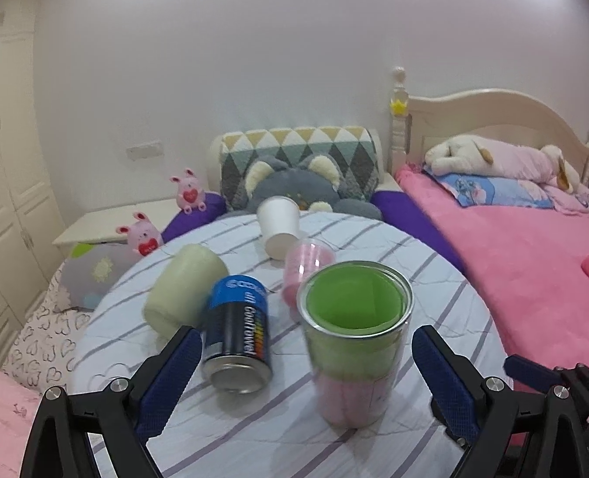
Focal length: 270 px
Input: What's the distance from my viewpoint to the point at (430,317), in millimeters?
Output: 279mm
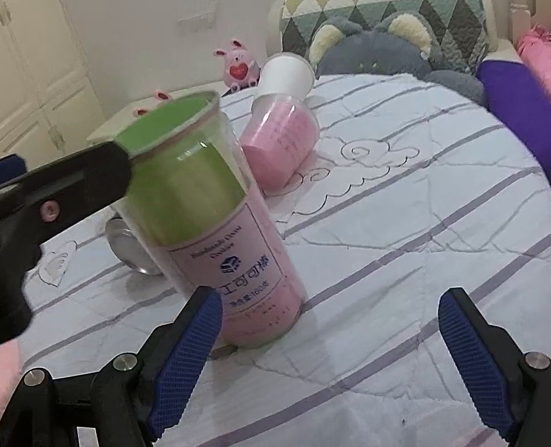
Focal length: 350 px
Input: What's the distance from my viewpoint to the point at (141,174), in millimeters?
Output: 127mm
